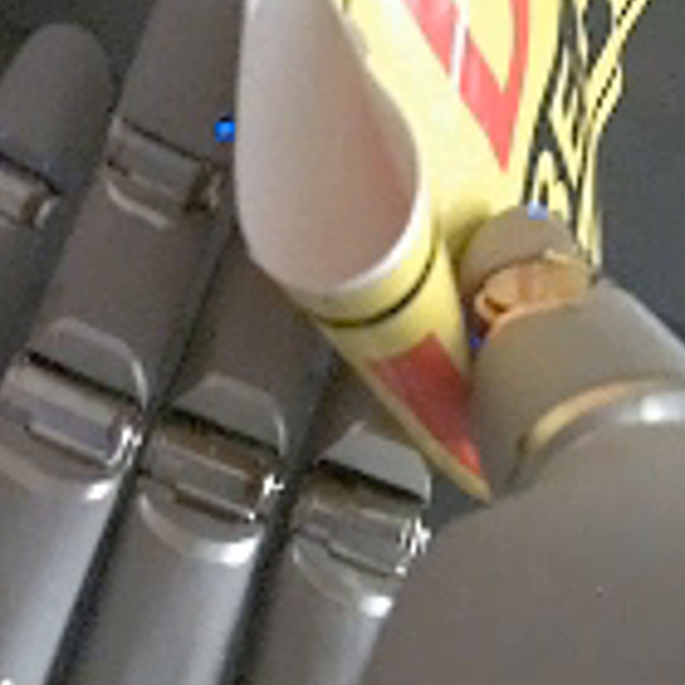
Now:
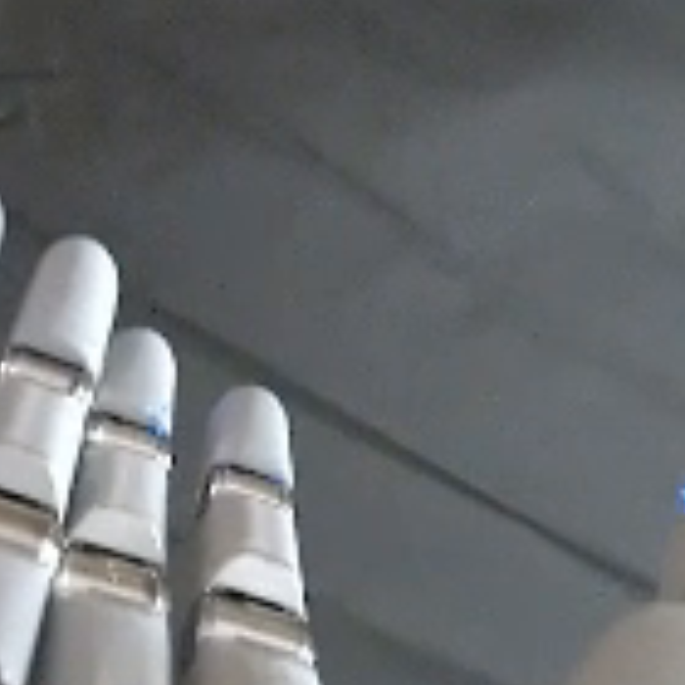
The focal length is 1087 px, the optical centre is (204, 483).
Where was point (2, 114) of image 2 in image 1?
out of view
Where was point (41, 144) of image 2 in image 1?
out of view
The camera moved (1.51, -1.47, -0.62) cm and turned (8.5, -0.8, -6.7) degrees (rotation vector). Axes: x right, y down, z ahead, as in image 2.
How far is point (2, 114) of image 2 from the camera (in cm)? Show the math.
In image 1: out of view, so can't triangulate
Depth by eye ≈ 51.3 cm
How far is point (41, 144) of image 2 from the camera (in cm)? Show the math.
In image 1: out of view, so can't triangulate
Depth by eye ≈ 51.7 cm
